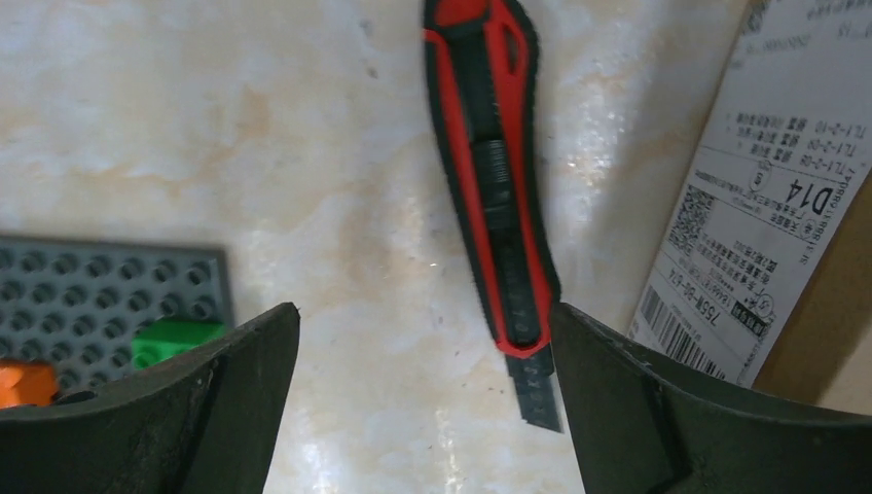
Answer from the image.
If this photo were mirrored horizontally, which would appear on the right, the box cutter at pixel (494, 175) or the white shipping label at pixel (766, 185)? Answer: the box cutter
If a sheet slid horizontally across the camera's lens and covered the box cutter at pixel (494, 175) before the white shipping label at pixel (766, 185), which side did it come in from, left or right? Answer: left
